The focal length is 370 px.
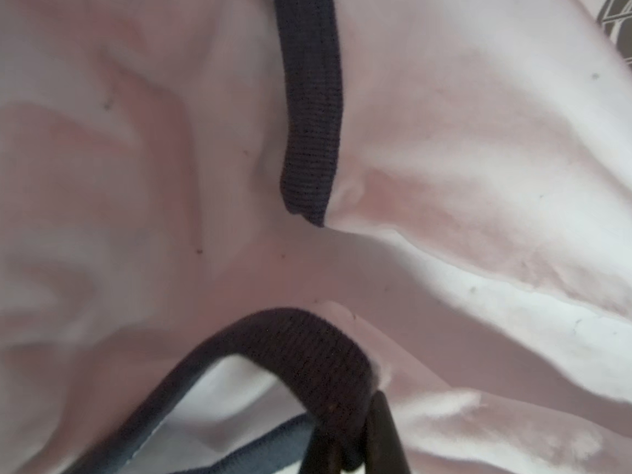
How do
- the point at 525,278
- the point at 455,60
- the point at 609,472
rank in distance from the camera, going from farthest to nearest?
the point at 609,472 → the point at 525,278 → the point at 455,60

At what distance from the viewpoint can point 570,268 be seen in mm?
150

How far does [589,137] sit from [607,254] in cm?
5.1

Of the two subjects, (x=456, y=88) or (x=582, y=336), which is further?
(x=582, y=336)

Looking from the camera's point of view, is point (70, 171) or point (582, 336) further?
point (582, 336)

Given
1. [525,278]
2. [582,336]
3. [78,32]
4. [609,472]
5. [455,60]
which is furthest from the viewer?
[609,472]

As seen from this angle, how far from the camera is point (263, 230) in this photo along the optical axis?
0.12m

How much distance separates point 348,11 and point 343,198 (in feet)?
0.18

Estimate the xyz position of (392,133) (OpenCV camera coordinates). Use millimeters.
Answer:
(27, -34, 123)

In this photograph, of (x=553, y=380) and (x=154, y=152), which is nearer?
(x=154, y=152)

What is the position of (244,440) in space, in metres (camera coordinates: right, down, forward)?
(-0.023, 0.065, 0.136)

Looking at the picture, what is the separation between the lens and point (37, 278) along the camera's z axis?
4.48 inches

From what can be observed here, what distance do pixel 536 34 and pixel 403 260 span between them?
90 millimetres

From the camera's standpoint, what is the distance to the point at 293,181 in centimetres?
11.5

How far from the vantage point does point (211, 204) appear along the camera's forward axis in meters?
0.12

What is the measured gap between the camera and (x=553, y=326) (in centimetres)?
16.2

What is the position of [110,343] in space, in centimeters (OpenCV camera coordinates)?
(-6.3, 3.0, 12.6)

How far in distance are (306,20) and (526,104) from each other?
85 mm

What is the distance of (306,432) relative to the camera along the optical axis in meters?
0.13

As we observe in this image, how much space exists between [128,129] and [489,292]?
5.52 inches

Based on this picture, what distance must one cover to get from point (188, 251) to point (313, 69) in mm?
66

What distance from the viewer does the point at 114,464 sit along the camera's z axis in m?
0.13

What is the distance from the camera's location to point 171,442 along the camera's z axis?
13.7cm
